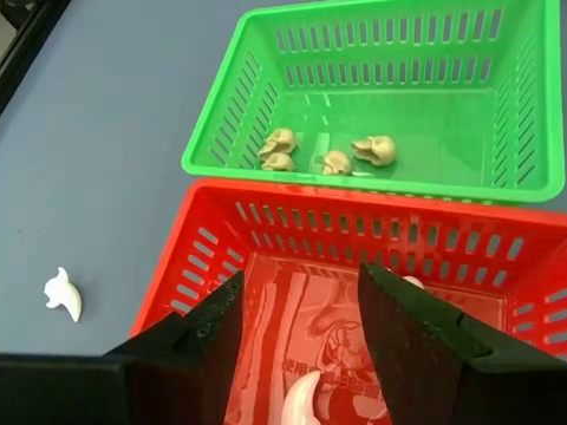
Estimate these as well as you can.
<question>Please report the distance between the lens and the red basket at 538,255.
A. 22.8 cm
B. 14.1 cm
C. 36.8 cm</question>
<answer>B</answer>
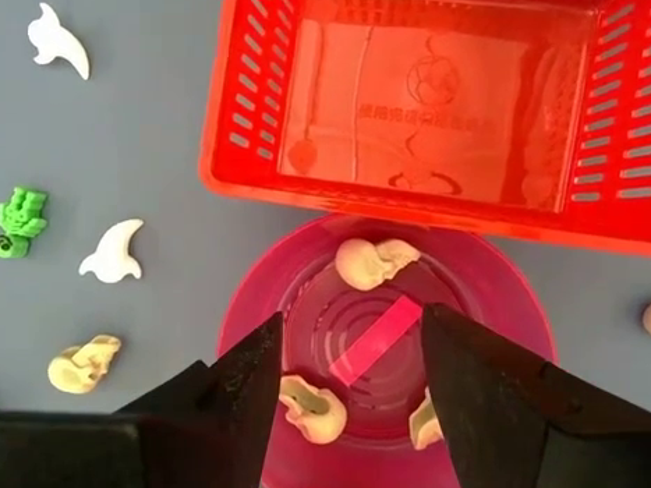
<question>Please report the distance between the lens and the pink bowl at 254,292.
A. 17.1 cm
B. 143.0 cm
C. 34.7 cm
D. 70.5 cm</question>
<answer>A</answer>
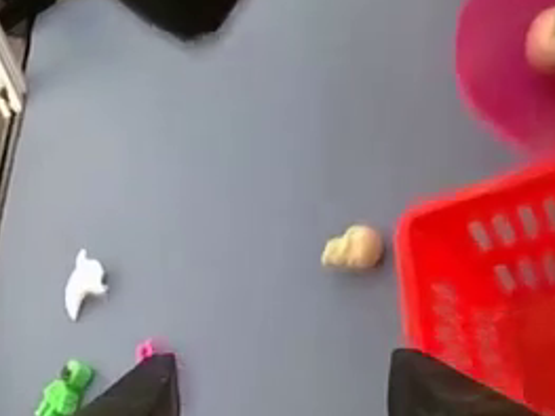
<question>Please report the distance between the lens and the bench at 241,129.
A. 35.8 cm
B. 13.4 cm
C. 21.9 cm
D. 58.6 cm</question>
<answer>A</answer>
